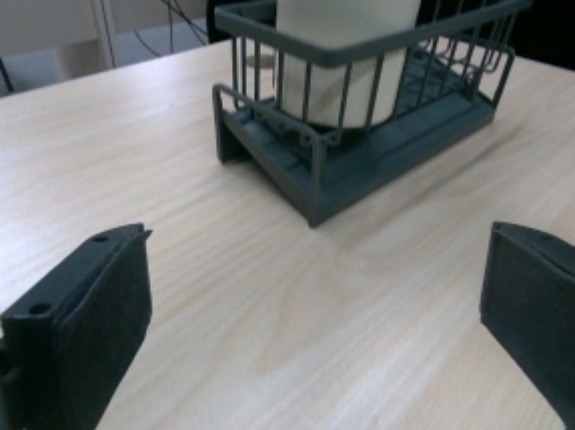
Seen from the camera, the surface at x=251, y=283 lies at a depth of 22.2 centimetres.
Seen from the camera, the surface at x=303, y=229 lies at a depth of 25.8 centimetres.
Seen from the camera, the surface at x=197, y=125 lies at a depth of 35.7 centimetres.
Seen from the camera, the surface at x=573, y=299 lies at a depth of 6.4 centimetres.
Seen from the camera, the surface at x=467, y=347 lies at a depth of 20.1 centimetres.
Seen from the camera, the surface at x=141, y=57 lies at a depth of 222.5 centimetres.
